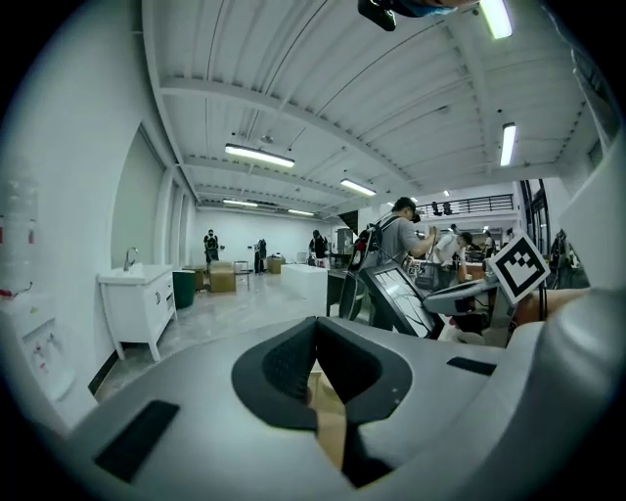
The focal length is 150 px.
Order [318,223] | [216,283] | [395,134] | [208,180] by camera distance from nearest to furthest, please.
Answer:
[395,134] → [216,283] → [208,180] → [318,223]

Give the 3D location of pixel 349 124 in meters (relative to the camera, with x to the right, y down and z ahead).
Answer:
(0.524, -1.875, 1.830)

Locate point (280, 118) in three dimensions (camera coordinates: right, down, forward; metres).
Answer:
(-0.513, -1.895, 1.728)

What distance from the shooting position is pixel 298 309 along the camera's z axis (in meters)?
2.541

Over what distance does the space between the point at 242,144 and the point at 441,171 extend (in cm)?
438.9

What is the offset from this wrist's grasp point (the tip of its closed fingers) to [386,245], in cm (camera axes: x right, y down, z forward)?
(53.4, -7.3, 94.2)

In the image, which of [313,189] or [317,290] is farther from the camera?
[313,189]

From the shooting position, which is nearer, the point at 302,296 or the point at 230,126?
the point at 230,126

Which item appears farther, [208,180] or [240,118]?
[208,180]

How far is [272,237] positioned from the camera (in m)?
5.229

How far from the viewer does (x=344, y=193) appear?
4537 mm

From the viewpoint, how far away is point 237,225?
4.730 metres

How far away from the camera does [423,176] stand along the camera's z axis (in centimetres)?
307.0

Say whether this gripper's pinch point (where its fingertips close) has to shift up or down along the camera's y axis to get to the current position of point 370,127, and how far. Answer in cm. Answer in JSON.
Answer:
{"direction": "up", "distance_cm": 192.4}

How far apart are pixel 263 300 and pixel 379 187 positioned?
431.1 cm

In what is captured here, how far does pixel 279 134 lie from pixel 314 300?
3.223m

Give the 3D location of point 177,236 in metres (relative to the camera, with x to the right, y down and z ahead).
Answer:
(-3.434, -0.286, 2.889)

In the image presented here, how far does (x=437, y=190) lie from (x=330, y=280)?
407.9cm

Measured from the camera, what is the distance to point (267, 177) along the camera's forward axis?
3262 millimetres

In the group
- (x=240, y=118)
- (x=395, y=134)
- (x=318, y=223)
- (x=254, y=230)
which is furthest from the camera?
(x=318, y=223)

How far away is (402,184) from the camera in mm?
3605

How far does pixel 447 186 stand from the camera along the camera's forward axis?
316.4 centimetres

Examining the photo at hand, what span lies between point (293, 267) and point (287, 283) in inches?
19.71

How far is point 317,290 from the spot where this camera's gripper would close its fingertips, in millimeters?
3194

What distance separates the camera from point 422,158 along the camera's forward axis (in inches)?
92.94

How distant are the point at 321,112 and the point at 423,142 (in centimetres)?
183.9

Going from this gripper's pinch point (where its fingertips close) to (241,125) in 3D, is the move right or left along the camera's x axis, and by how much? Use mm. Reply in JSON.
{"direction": "left", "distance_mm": 1163}
